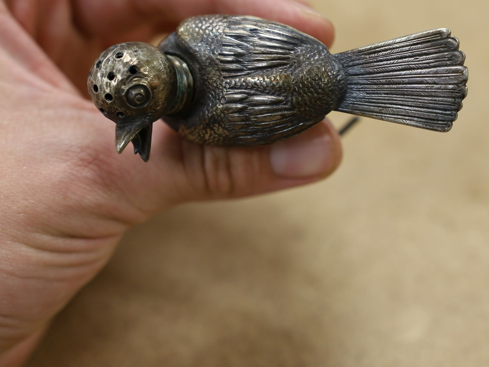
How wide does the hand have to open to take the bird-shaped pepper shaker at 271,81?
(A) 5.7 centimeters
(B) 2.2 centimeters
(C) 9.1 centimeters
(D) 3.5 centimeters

(D) 3.5 centimeters

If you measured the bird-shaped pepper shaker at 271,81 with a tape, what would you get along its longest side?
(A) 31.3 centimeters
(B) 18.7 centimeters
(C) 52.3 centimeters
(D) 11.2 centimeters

(D) 11.2 centimeters

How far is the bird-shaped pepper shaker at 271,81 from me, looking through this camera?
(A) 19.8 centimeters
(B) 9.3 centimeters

(A) 19.8 centimeters

